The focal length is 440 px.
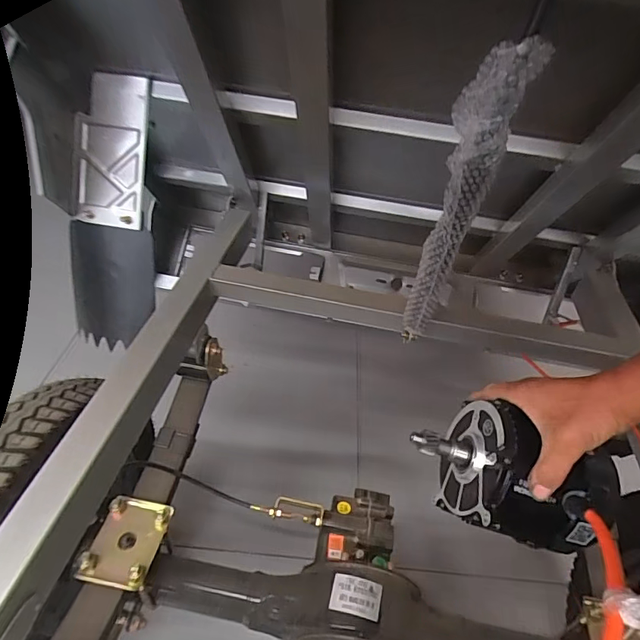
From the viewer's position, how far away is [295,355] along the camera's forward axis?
1398 mm

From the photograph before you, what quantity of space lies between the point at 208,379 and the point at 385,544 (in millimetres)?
355

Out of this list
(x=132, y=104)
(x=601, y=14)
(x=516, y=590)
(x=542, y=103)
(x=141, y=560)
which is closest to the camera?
(x=601, y=14)

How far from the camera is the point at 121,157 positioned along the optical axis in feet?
2.20

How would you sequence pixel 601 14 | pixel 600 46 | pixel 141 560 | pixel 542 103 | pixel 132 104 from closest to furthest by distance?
1. pixel 601 14
2. pixel 600 46
3. pixel 542 103
4. pixel 141 560
5. pixel 132 104

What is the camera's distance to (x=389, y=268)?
969 millimetres

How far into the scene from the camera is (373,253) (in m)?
0.99

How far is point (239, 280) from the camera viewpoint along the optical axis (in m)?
0.65

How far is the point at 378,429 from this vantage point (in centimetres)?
117.7

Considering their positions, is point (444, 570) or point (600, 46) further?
point (444, 570)

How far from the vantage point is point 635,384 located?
0.38 m

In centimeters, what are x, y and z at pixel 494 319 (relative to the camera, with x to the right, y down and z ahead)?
(25.3, -0.1, 64.4)

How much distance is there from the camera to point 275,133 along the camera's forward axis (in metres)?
0.68

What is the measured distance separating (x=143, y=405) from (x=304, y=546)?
1.697ft

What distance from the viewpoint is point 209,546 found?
0.90 metres

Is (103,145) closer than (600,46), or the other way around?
(600,46)

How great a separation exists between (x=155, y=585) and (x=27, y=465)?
24.6 centimetres

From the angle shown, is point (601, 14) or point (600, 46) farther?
point (600, 46)

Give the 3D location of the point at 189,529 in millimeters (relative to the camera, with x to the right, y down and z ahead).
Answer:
(-266, 429, 910)

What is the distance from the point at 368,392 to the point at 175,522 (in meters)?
0.60

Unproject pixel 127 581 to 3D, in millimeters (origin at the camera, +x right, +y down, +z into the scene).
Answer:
(-229, 312, 529)

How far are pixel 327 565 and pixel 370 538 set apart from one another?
3.05 inches

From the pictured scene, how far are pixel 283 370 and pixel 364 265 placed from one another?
1.588 feet
